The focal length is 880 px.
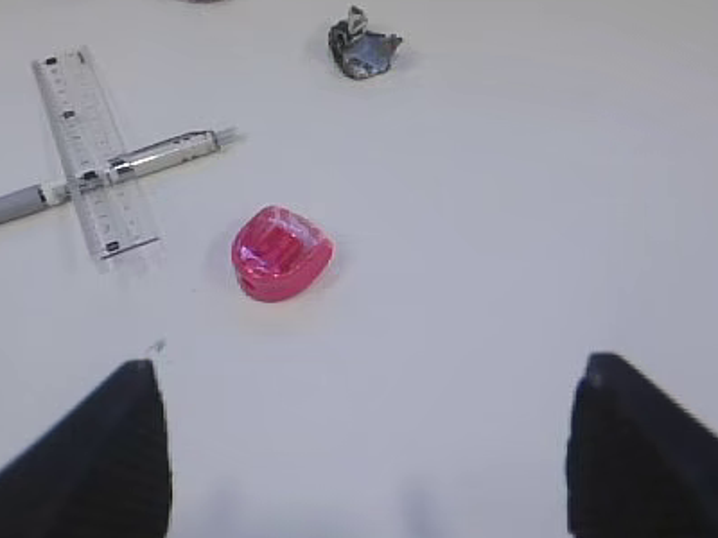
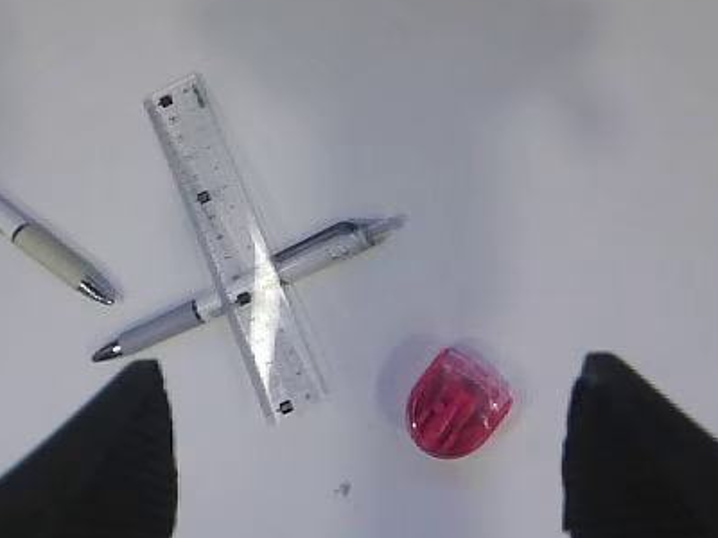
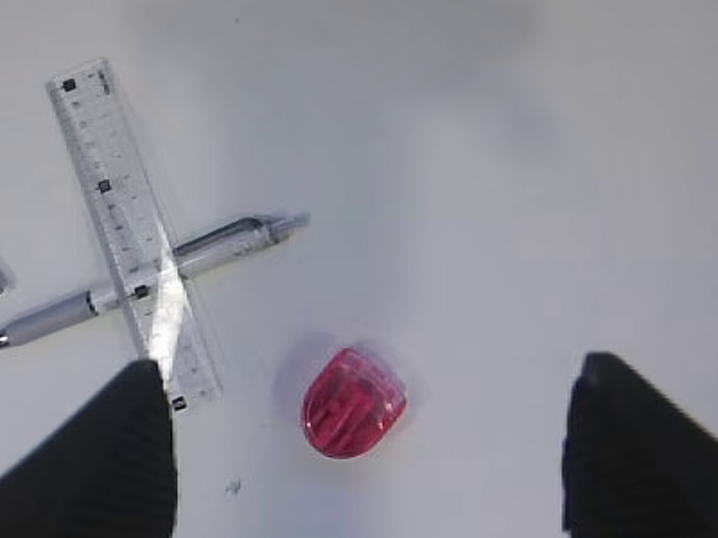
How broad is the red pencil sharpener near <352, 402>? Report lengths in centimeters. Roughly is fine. 5
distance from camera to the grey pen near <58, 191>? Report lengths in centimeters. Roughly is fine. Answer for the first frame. 41
